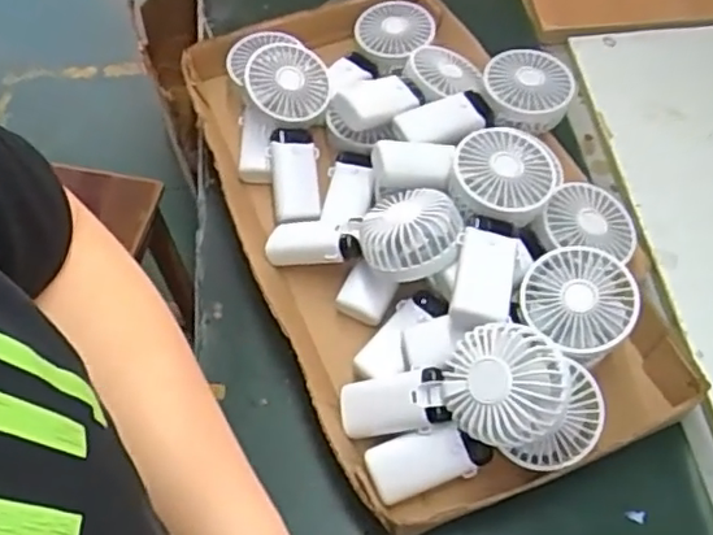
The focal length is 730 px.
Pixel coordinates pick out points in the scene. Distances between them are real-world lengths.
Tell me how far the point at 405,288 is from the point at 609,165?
281mm

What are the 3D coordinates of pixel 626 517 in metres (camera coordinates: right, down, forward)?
(0.211, 0.195, 0.574)

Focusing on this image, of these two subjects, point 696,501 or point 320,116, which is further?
point 320,116

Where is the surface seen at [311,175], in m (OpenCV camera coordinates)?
(-0.044, -0.089, 0.712)

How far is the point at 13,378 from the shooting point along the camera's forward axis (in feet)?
0.653

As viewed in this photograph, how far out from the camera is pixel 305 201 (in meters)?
0.701

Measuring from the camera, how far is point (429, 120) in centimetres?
70.6

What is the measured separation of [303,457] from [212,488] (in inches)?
11.43

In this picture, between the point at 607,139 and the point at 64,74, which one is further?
the point at 64,74

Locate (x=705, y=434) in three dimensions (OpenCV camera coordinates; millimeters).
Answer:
(279, 134, 590)

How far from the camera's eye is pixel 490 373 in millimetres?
514

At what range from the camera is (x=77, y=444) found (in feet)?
0.676

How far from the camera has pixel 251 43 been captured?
0.792 m

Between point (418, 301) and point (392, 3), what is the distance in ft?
1.247

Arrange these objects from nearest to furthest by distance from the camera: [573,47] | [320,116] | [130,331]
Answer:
[130,331] < [320,116] < [573,47]

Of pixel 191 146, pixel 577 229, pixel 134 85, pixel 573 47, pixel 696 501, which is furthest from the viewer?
pixel 134 85

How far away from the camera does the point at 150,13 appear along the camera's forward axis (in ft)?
4.780

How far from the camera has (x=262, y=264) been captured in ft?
2.195

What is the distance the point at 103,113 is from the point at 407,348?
1445mm

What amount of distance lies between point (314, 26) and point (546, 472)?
547 millimetres

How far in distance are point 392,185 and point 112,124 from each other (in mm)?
1332

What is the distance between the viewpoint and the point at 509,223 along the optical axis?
0.616 m
